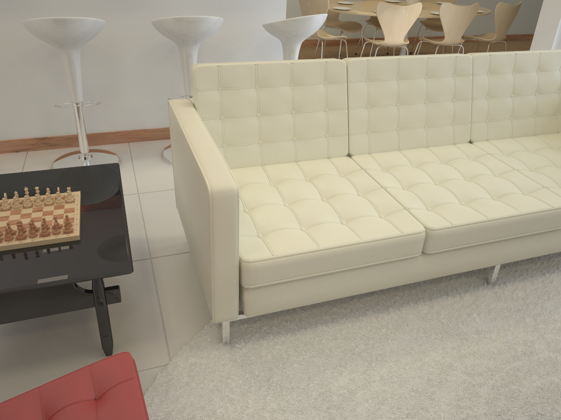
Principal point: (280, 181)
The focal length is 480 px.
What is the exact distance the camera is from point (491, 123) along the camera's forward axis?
9.31ft

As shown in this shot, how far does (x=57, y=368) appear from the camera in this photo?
1810 mm

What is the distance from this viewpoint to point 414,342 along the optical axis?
200cm

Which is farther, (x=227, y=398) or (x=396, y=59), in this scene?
(x=396, y=59)

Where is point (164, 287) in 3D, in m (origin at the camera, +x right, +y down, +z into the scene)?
(-0.54, 0.49, 2.24)

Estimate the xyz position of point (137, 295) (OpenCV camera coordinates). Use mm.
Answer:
(-645, 515, 2185)

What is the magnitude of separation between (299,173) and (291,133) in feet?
0.70

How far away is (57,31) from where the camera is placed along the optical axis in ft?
8.96

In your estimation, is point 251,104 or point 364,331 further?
point 251,104

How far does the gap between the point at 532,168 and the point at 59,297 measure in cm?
234

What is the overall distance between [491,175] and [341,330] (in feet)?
3.73

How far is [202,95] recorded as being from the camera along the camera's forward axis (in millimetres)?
2250

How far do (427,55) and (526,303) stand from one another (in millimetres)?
1355

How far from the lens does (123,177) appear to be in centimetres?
320

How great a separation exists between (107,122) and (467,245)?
8.79 ft

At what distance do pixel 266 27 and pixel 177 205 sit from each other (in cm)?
148

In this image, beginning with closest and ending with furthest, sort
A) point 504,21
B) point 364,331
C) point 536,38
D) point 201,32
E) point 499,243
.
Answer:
point 364,331 → point 499,243 → point 201,32 → point 536,38 → point 504,21

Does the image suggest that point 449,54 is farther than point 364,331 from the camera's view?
Yes

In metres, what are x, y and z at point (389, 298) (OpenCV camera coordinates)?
(0.50, 0.54, 2.23)

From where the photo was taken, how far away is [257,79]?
2329mm

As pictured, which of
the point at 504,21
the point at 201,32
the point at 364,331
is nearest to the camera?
the point at 364,331

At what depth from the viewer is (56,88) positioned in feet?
11.1

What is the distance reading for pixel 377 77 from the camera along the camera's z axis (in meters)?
2.54
